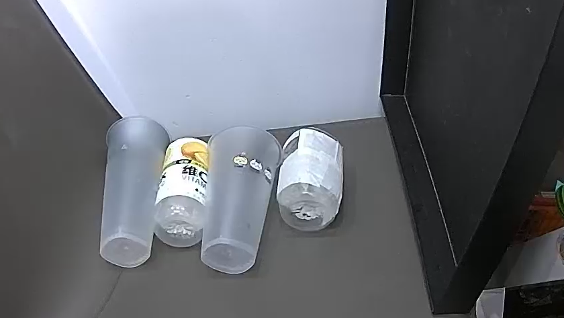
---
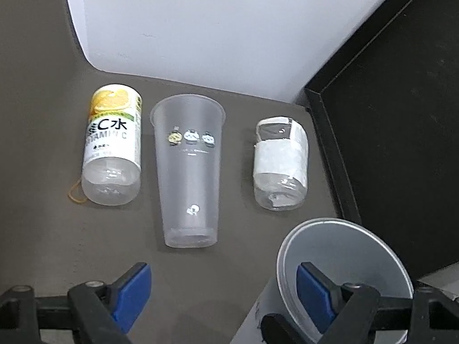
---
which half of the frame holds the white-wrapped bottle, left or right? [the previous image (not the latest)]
Left
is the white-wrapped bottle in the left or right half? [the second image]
Left
